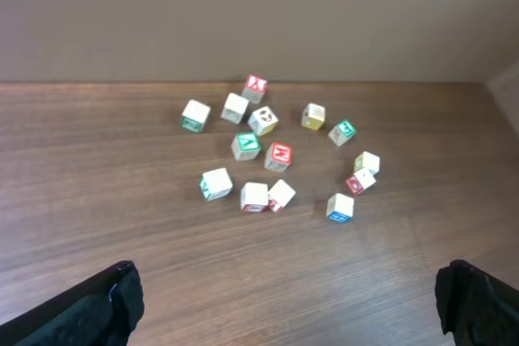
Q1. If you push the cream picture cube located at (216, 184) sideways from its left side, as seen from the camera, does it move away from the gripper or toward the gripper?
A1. Toward the gripper

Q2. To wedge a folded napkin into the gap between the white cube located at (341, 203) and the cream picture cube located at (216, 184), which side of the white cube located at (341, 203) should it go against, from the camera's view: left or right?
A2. Left

